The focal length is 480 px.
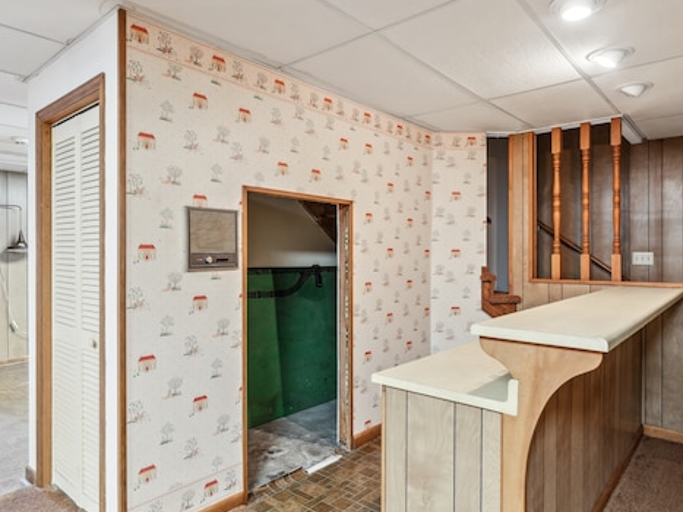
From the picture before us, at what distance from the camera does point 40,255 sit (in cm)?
265

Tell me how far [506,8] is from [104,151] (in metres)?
1.86

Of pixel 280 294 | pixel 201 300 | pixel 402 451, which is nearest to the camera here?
pixel 402 451

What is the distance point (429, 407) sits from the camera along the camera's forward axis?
5.71 ft

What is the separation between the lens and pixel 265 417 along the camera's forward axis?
12.5 ft

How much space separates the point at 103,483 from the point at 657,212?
4.71 meters

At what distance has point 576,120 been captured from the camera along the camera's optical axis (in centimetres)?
371

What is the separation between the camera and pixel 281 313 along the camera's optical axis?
3958 mm

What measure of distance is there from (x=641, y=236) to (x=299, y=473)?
3680 millimetres

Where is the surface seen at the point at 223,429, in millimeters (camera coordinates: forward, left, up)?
(2457, 611, -894)

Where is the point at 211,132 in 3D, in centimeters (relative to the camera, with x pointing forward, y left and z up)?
(239, 65, 62)

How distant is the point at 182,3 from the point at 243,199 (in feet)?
3.12

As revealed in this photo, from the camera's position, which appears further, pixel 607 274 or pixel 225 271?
pixel 607 274

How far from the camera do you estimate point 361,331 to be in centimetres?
336

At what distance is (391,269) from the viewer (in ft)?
11.9

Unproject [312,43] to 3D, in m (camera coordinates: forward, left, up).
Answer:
(2.38, 0.15, 1.06)

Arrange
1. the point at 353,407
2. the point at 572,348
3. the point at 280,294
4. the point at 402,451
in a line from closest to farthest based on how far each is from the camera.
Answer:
the point at 572,348 < the point at 402,451 < the point at 353,407 < the point at 280,294

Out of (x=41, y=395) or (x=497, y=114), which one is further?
(x=497, y=114)

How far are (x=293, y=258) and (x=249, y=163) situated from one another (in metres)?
1.66

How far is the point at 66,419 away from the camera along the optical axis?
8.49 ft

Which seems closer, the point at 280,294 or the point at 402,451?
the point at 402,451

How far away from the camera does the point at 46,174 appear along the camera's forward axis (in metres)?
2.66

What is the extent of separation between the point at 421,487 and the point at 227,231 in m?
1.50
